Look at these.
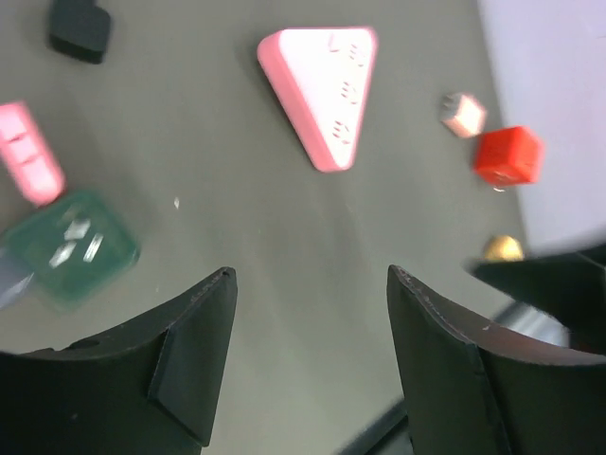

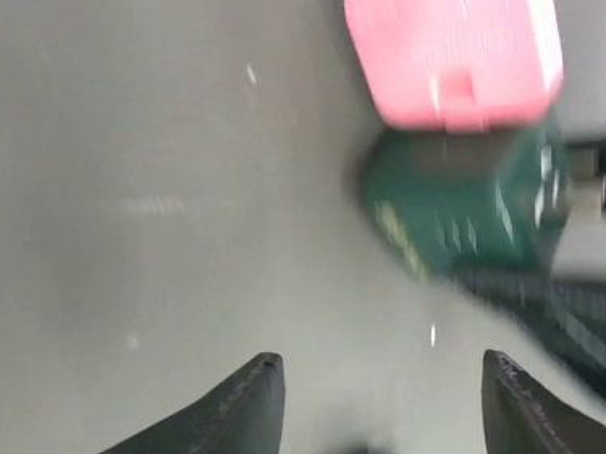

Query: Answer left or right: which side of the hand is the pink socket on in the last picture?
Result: right
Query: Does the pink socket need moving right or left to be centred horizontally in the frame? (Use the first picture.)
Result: right
